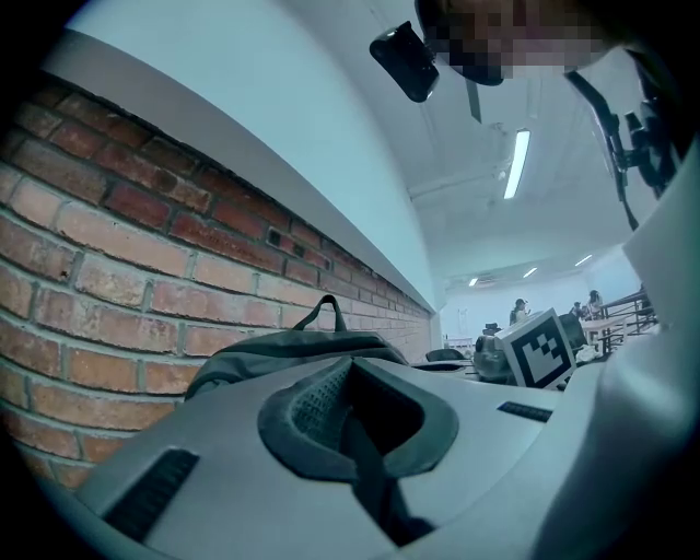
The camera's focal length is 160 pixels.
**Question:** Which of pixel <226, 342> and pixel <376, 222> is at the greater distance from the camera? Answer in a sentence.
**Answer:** Pixel <376, 222> is further.

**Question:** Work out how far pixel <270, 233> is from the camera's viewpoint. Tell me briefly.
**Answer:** 0.344 m.

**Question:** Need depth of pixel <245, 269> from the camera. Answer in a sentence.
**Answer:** It's 0.283 m away.

